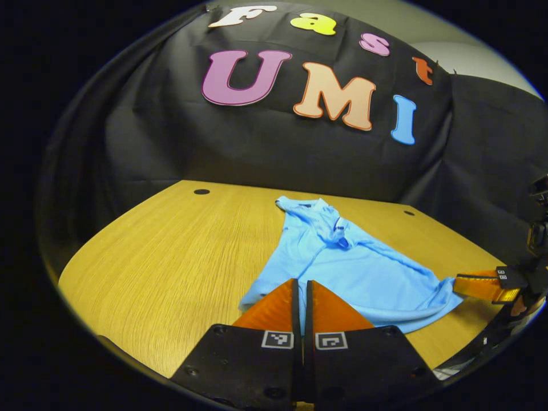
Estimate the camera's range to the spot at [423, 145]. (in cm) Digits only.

60.5

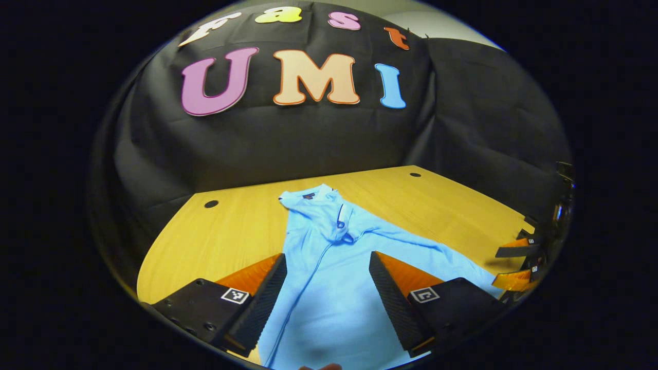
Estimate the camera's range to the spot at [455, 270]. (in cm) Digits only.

19.1

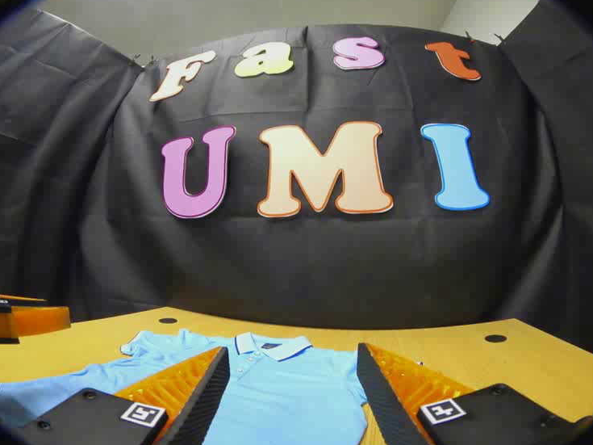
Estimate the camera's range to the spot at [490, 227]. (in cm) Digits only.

56.3

